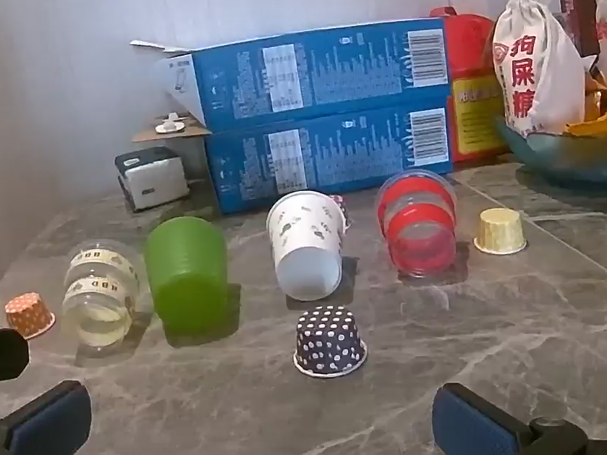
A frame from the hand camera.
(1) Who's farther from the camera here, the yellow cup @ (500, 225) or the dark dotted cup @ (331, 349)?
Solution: The yellow cup is deeper.
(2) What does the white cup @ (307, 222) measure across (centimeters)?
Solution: Maybe 5.4cm.
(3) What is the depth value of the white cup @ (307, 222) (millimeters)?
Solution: Depth: 421mm.
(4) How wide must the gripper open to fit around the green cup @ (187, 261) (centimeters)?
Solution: I'd say 6.0cm.
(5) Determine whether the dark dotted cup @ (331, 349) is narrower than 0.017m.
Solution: No.
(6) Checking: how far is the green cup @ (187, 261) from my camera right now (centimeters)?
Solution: It's 39.8cm away.
